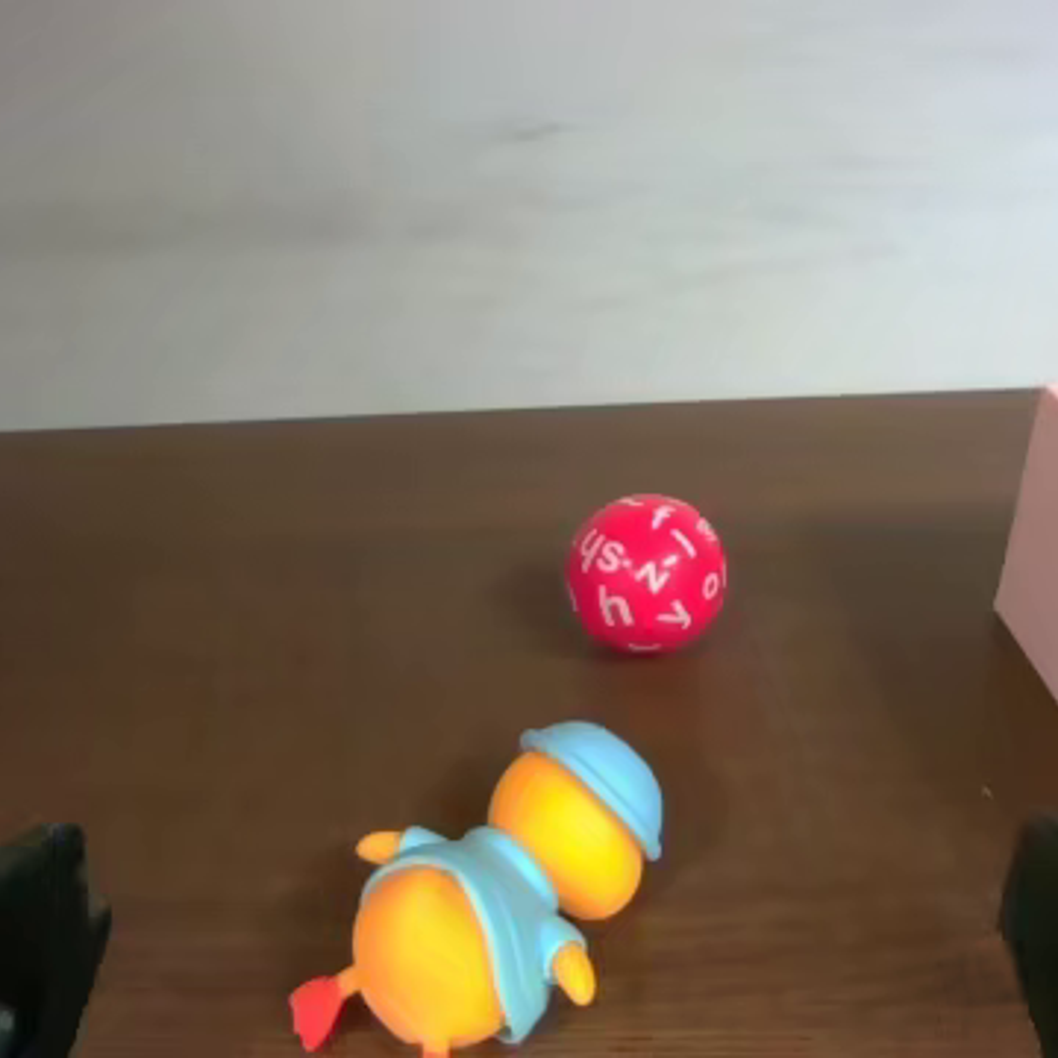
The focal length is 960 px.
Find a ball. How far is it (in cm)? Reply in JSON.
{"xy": [645, 574], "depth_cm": 36.9}
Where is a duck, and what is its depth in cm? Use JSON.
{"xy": [504, 886], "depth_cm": 25.4}
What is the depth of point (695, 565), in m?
0.373
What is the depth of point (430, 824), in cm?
32.8
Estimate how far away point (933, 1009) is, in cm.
25.9
